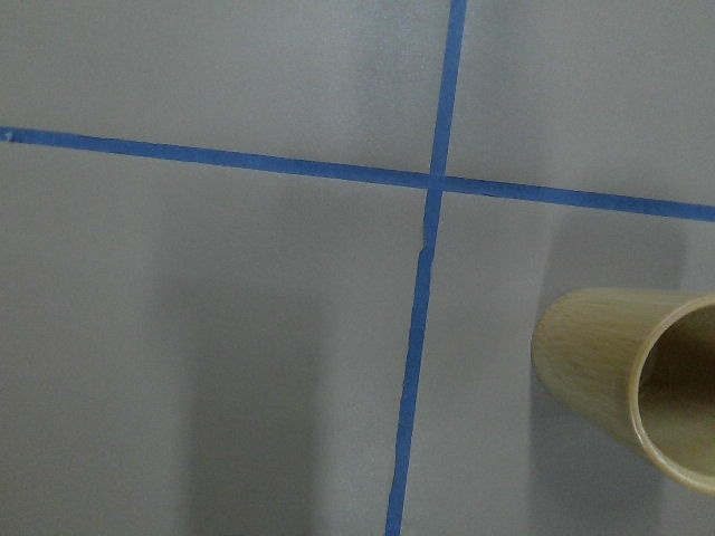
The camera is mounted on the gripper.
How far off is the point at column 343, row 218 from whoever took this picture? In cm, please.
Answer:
34.1 cm
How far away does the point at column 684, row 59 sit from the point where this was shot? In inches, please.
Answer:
13.1 in
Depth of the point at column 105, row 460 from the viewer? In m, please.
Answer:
0.347 m
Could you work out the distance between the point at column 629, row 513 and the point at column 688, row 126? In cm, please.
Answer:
25.5 cm
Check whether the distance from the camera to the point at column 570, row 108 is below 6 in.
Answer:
no
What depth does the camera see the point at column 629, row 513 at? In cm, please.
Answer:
33.7 cm
